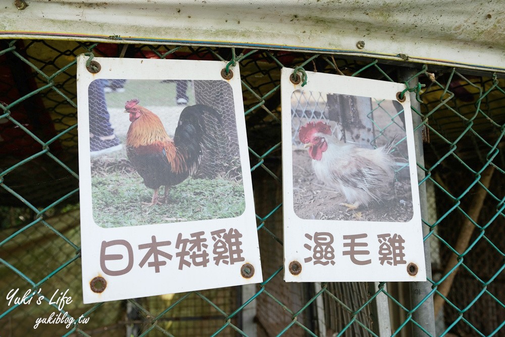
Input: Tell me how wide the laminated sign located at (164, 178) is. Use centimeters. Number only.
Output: 21.3
